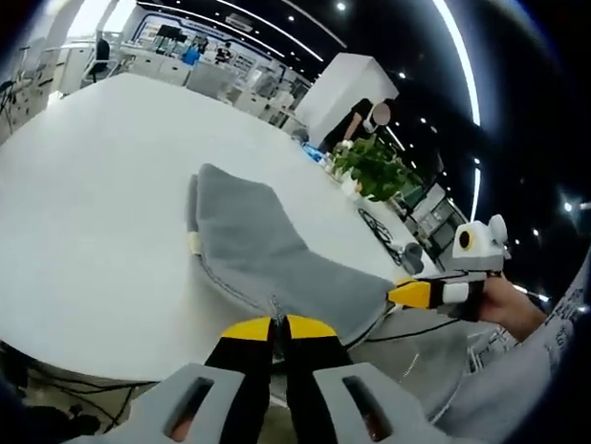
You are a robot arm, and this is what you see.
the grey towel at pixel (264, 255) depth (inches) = 11.0
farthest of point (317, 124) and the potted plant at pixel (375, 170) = point (317, 124)
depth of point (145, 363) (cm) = 10.3
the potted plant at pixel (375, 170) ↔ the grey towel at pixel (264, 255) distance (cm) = 74.3
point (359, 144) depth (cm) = 94.6
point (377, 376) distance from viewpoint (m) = 0.047
